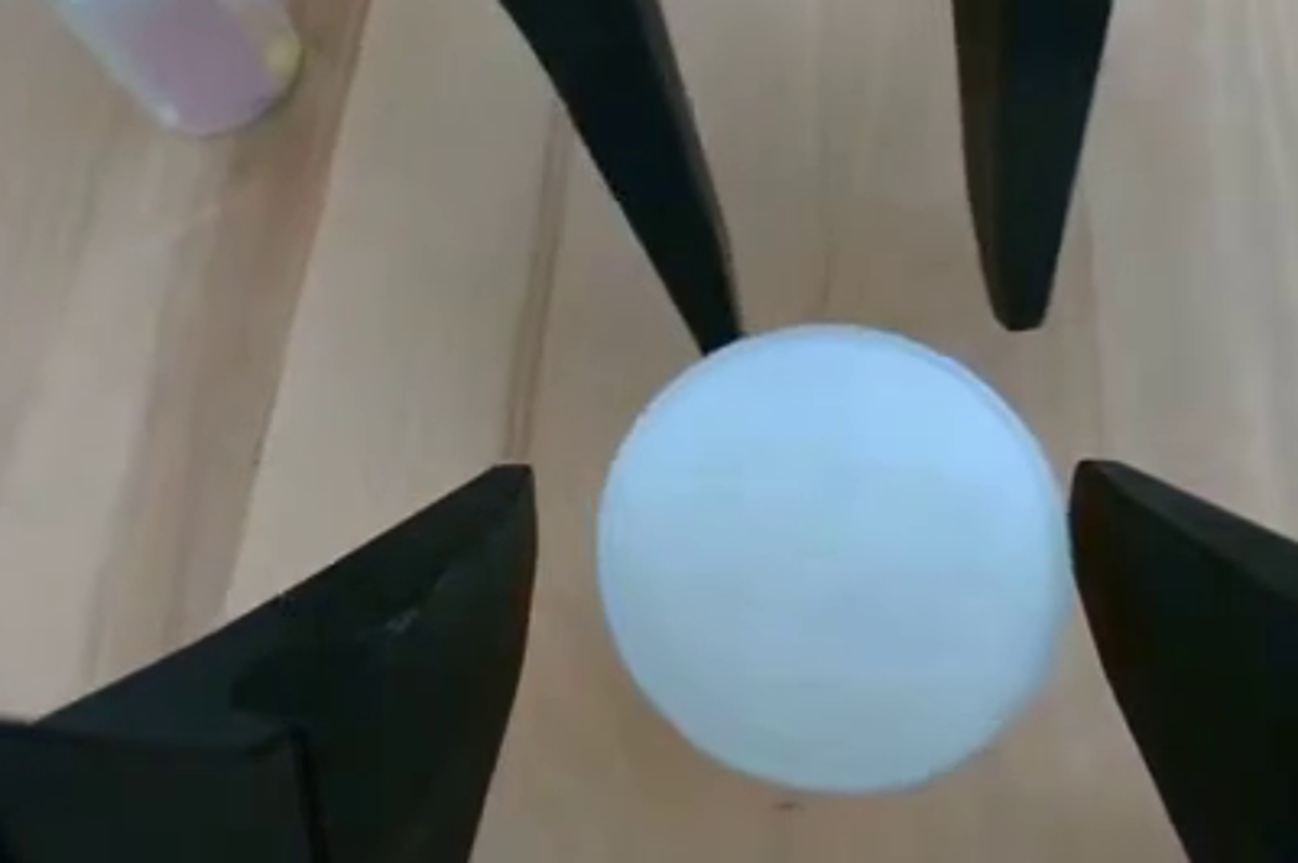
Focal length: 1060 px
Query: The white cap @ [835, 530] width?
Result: About 4.4 centimetres.
